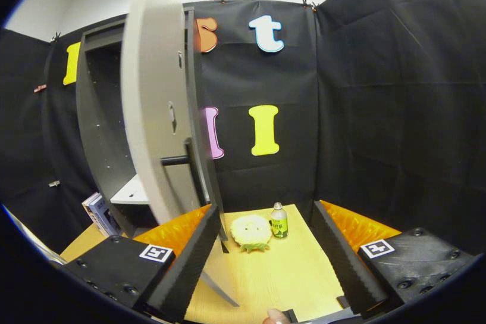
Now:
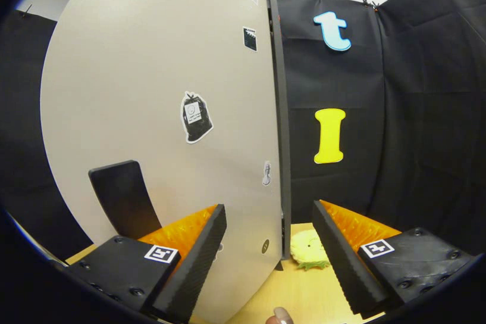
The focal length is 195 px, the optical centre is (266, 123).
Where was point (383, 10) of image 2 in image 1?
[321, 10]
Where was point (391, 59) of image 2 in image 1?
[324, 57]
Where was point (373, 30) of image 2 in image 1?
[309, 29]
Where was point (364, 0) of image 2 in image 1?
[304, 1]
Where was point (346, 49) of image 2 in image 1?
[278, 50]
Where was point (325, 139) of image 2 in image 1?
[260, 133]
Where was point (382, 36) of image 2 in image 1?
[317, 35]
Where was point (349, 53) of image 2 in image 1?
[282, 54]
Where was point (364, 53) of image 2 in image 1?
[298, 52]
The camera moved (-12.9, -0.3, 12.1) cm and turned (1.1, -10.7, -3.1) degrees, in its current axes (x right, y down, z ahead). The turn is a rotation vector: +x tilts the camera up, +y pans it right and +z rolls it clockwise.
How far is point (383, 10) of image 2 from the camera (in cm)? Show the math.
Match in image 1: (321, 10)
Lens distortion: too large to triangulate
Depth ≈ 83.0 cm
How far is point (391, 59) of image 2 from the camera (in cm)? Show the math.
Match in image 1: (324, 57)
Lens distortion: too large to triangulate
Depth ≈ 85.6 cm
